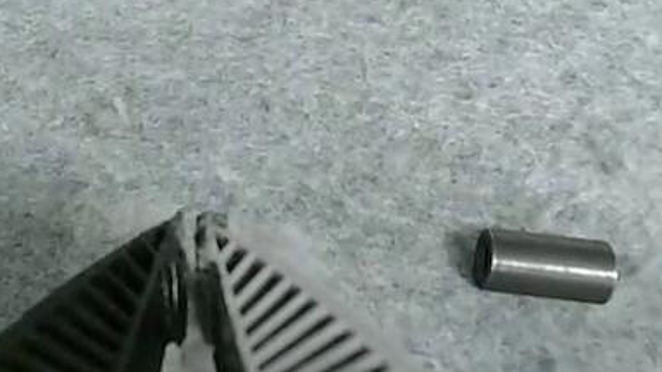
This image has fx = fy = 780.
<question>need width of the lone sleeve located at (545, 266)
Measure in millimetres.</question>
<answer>about 17 millimetres</answer>
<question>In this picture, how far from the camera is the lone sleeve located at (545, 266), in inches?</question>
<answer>about 8.4 inches</answer>
